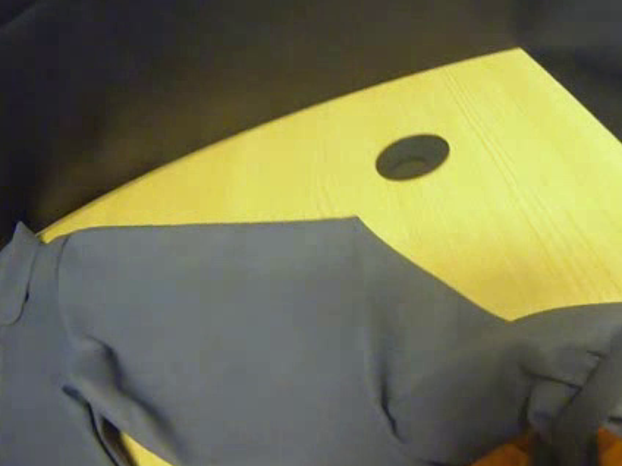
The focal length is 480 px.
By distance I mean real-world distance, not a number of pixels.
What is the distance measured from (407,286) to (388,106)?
0.237 meters

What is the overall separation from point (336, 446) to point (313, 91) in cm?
36.2

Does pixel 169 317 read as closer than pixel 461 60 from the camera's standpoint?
Yes

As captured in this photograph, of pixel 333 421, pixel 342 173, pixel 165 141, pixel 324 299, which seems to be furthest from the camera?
pixel 165 141

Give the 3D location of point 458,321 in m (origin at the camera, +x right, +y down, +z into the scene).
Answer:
(0.069, 0.049, 0.214)

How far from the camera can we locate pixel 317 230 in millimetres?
322

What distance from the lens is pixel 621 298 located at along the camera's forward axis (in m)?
0.202

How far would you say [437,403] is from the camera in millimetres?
179

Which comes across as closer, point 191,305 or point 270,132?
point 191,305

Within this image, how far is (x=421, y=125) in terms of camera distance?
377 mm

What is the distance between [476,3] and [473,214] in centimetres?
24.0

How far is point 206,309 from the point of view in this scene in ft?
1.006

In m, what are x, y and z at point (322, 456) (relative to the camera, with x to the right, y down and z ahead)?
(-0.006, 0.114, 0.199)

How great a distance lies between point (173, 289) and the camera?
0.336 m

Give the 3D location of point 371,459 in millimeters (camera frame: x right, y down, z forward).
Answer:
(16, 110, 186)

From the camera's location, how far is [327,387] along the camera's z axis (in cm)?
22.5

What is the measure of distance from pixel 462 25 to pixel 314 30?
139mm

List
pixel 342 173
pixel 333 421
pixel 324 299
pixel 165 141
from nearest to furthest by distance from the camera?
pixel 333 421 → pixel 324 299 → pixel 342 173 → pixel 165 141

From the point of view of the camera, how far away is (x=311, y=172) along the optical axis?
0.386m

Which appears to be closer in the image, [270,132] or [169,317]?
[169,317]

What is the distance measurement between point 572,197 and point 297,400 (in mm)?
218

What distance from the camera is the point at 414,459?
0.572 feet

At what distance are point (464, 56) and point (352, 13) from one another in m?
0.132
